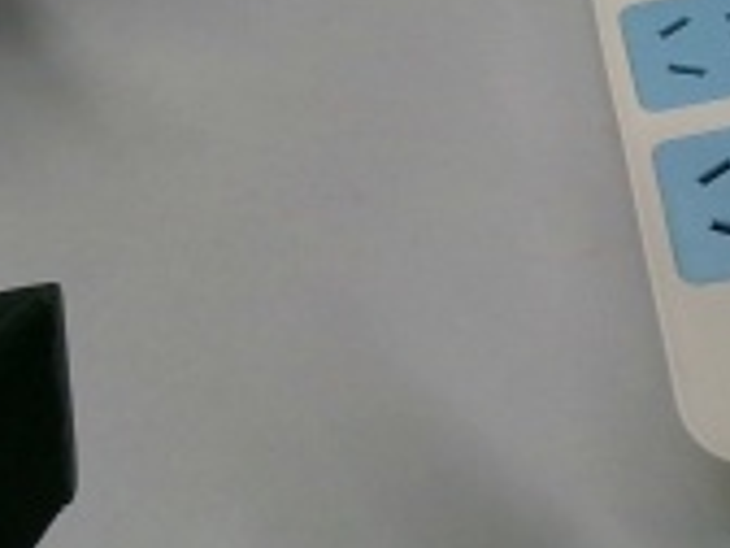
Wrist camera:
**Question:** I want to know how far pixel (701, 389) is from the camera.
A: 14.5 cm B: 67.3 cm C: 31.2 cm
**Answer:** A

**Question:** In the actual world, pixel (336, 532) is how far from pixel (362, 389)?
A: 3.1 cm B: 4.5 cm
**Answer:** A

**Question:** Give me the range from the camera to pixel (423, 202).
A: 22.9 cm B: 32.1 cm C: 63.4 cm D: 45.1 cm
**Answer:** A

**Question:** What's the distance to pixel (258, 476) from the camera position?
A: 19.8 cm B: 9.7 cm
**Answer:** A

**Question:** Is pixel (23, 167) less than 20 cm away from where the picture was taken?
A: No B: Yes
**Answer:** A

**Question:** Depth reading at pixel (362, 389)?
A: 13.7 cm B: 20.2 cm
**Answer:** B

